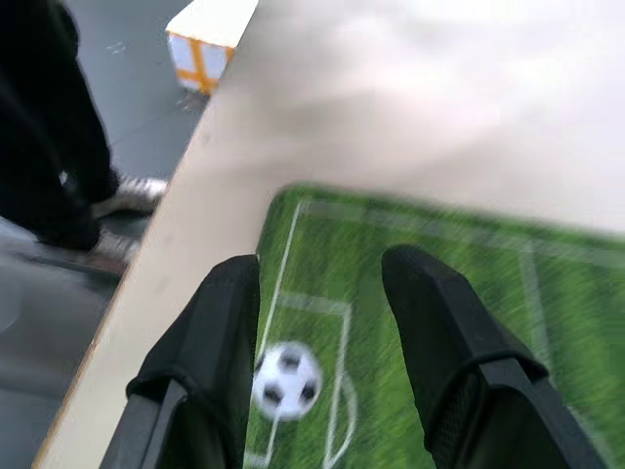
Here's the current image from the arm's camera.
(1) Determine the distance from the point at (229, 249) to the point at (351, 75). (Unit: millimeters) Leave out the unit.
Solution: 147
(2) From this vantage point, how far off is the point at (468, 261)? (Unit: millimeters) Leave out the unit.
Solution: 169
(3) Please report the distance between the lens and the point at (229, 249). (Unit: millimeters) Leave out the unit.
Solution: 168
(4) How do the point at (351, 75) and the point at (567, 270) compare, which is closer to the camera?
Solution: point at (567, 270)
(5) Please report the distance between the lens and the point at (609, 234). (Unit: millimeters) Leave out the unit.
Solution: 180
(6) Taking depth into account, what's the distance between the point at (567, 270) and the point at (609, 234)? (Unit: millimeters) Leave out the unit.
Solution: 35
